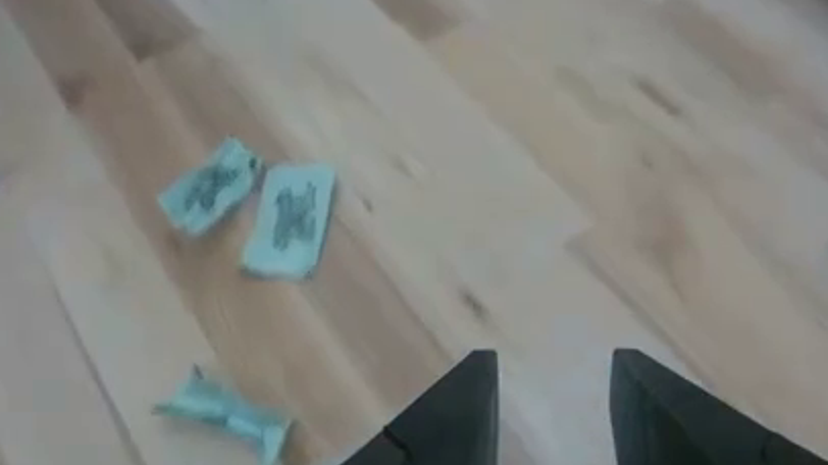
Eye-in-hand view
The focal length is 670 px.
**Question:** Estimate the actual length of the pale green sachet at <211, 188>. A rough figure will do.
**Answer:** approx. 5 centimeters

